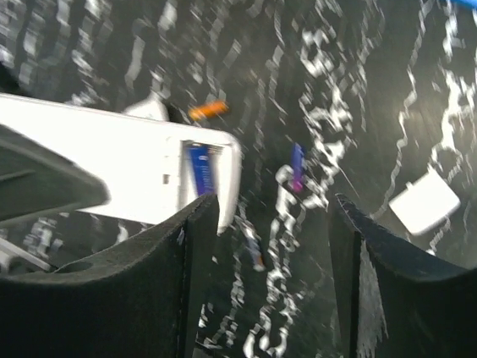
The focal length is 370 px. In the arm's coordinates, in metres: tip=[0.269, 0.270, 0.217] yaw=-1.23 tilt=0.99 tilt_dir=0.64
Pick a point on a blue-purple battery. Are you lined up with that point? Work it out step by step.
Blue-purple battery: pixel (198, 150)
Going straight down, the gripper lands at: (369, 187)
Error right in the picture ~ -0.042 m
Error up in the picture ~ 0.022 m
Picture right, in the arm's axes = (cos(yaw), sin(yaw)) = (cos(-1.23), sin(-1.23)) = (0.334, -0.942)
Picture up, in the arm's axes = (-sin(yaw), cos(yaw)) = (0.942, 0.334)
Move = error right * picture right + error up * picture up = -0.042 * (0.334, -0.942) + 0.022 * (0.942, 0.334) = (0.007, 0.047) m
Target = tip + move = (0.269, 0.270) + (0.007, 0.047) = (0.276, 0.317) m
Length of the move = sqrt(0.007**2 + 0.047**2) = 0.048 m
Lined up (within 0.02 m)? 0.048 >= 0.02, so no
